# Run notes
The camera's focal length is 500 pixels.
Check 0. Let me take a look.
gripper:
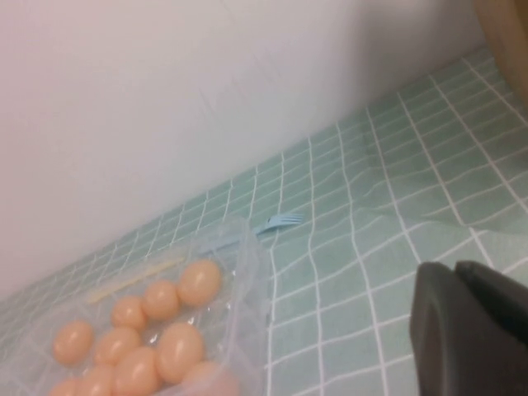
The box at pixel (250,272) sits 447 mm from the camera.
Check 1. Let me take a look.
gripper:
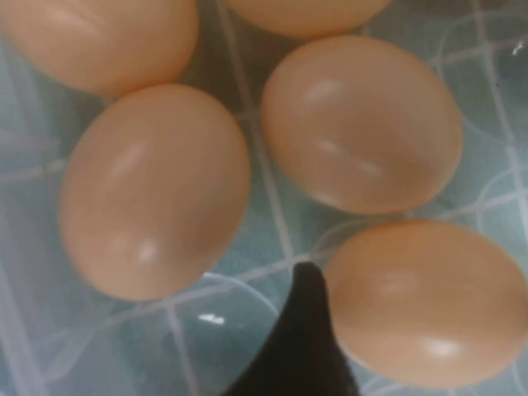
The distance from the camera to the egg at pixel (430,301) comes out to 117 mm.
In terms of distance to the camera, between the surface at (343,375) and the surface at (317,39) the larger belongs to the surface at (317,39).
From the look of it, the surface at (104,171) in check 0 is 819 mm from the camera.
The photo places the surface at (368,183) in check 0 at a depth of 547 mm.
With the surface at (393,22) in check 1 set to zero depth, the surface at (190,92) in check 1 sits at -37 mm.
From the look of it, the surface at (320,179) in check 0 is 622 mm from the camera.
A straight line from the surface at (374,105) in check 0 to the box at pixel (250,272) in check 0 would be 381 mm long.
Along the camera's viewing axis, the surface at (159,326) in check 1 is 151 mm out.
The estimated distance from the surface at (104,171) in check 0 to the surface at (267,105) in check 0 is 292 mm.
